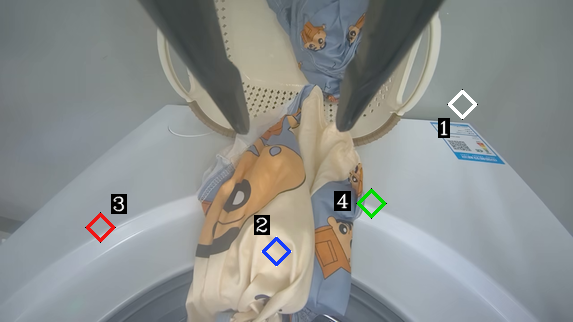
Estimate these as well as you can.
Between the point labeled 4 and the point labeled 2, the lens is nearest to the point labeled 2.
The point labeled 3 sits 0.218 m from the camera.
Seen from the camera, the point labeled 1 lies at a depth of 0.393 m.
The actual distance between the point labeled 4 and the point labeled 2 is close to 0.123 m.
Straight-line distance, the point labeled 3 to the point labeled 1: 0.570 m.
